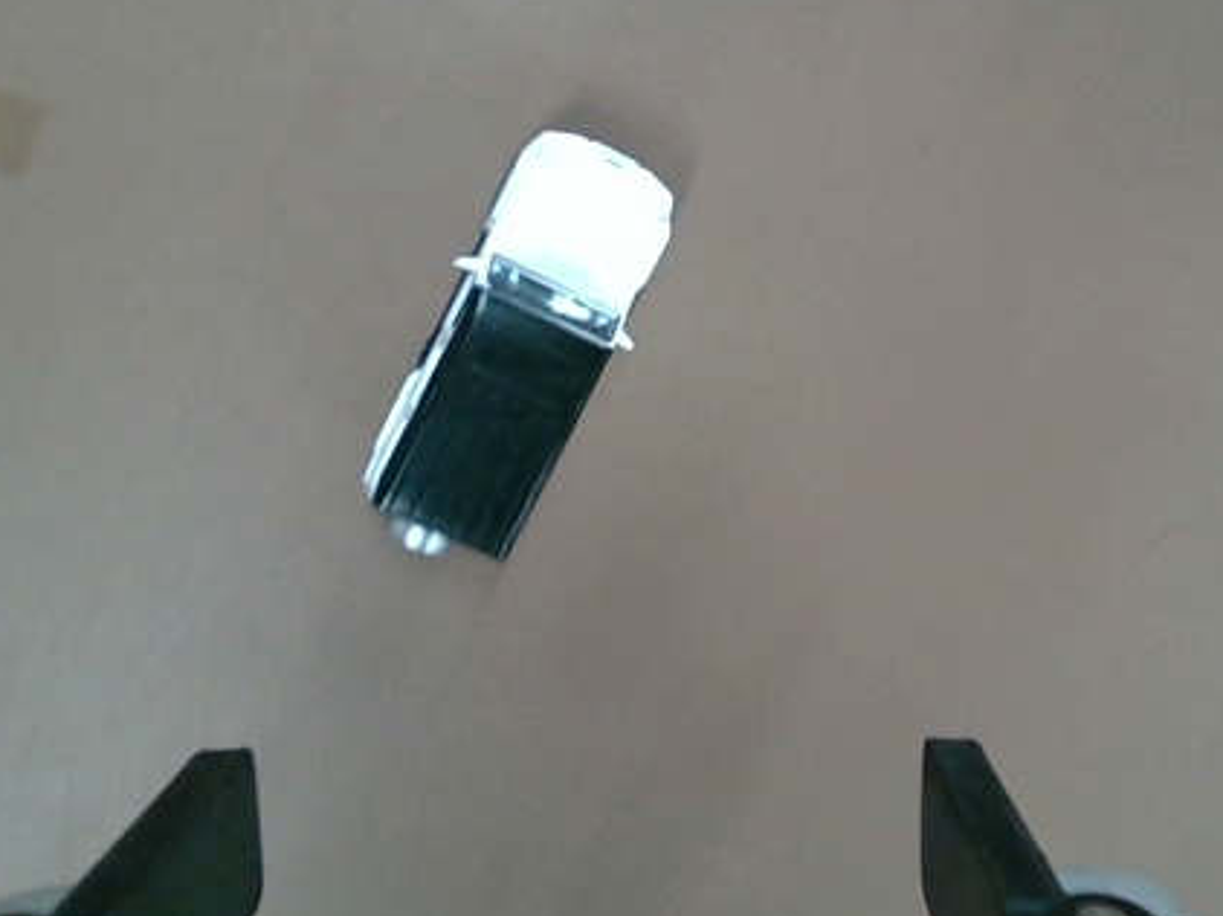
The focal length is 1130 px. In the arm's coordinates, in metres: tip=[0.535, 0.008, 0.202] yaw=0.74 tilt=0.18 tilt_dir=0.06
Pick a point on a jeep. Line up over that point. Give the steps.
Jeep: pixel (523, 346)
Going straight down, the gripper lands at: (549, 440)
Error right in the picture ≈ -0.007 m
Error up in the picture ≈ 0.028 m
Picture right, in the arm's axes = (cos(yaw), sin(yaw)) = (cos(0.74), sin(0.74)) = (0.738, 0.674)
Picture up, in the arm's axes = (-sin(yaw), cos(yaw)) = (-0.674, 0.738)
Move = error right * picture right + error up * picture up = -0.007 * (0.738, 0.674) + 0.028 * (-0.674, 0.738) = (-0.024, 0.016) m
Target = tip + move = (0.535, 0.008) + (-0.024, 0.016) = (0.511, 0.024) m
Length of the move = sqrt((-0.024)^2 + 0.016^2) = 0.029 m
Lined up already (within 0.02 m)? 0.029 >= 0.02, so no
